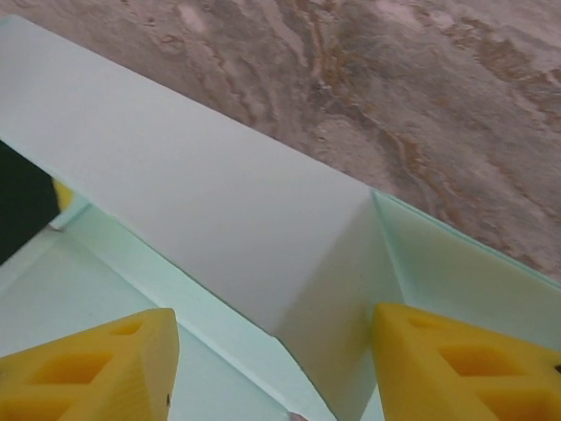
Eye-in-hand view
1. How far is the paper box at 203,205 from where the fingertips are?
That's about 0.032 metres.
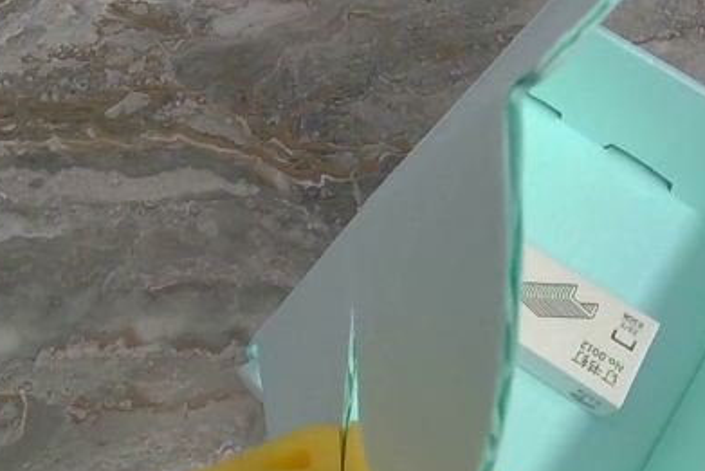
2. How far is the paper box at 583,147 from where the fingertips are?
That's about 0.189 metres.
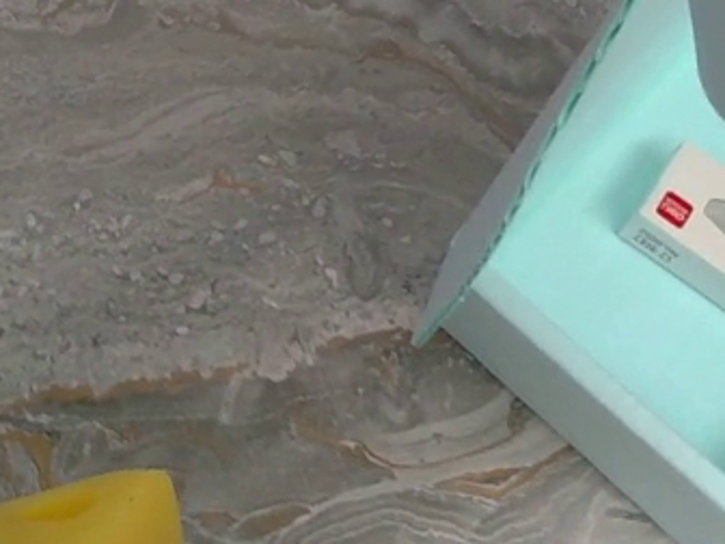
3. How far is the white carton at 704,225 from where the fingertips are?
That's about 0.152 metres.
